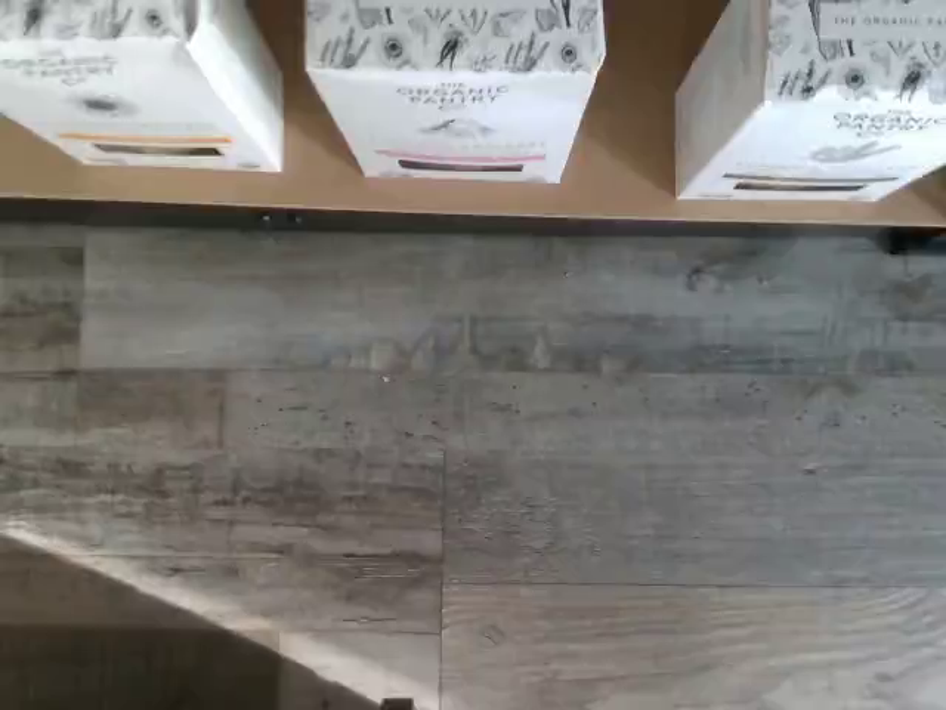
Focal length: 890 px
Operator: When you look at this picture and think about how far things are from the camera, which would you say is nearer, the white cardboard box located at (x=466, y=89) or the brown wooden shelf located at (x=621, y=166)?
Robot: the white cardboard box
